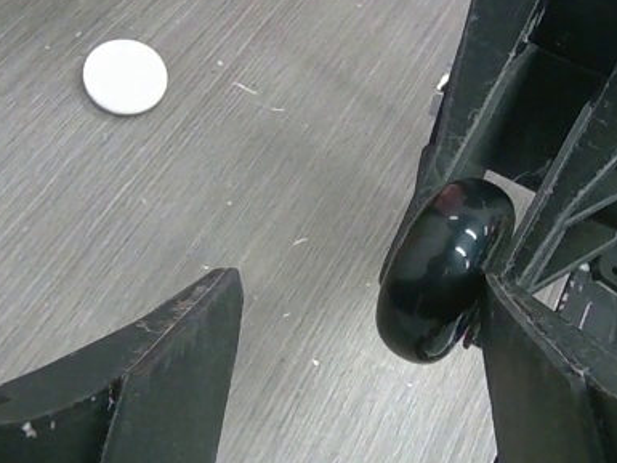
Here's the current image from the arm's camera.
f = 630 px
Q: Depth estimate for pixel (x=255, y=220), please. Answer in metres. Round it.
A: 0.40 m
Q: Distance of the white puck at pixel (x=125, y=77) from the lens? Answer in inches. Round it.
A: 16 in
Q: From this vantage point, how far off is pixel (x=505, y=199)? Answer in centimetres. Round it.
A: 16 cm
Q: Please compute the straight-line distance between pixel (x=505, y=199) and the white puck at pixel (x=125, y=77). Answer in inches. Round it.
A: 12 in
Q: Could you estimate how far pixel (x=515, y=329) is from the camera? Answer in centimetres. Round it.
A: 11 cm
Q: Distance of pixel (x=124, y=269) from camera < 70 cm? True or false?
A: true
